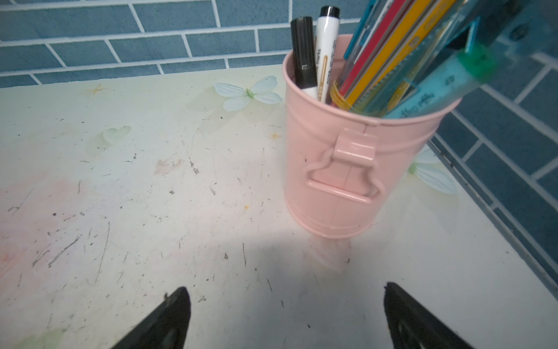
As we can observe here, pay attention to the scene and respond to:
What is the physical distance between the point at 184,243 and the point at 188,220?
0.021m

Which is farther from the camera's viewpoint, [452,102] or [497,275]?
[497,275]

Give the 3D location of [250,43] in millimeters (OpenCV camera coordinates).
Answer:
(-56, -233, 357)

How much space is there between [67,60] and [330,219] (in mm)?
520

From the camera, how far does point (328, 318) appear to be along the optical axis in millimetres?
142

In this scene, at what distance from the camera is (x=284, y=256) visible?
16.8 cm

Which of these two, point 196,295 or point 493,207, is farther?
point 493,207

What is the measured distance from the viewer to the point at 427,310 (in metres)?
0.075

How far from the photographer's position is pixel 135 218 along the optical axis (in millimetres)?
191

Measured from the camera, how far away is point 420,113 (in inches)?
3.88

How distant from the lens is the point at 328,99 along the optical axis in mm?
141

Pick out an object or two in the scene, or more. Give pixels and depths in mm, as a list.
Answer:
- pink cup [337,169]: 113 mm

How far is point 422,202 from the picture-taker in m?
0.194

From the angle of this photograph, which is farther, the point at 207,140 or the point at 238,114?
the point at 238,114

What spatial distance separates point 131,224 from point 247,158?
0.431 ft

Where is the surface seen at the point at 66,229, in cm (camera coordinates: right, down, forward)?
(-20.5, 4.2, 18.6)

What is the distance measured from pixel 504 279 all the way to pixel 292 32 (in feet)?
0.775

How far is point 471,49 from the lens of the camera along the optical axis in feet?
0.262
